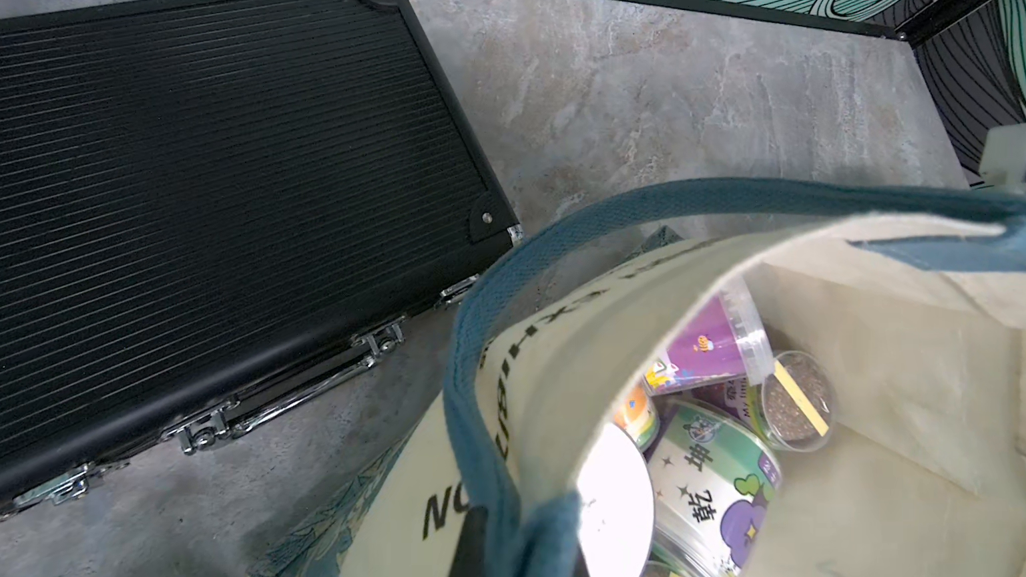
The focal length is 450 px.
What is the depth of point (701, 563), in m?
0.24
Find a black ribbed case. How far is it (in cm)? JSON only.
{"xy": [155, 171], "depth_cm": 22.2}
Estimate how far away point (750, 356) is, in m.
0.25
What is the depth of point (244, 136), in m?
0.24
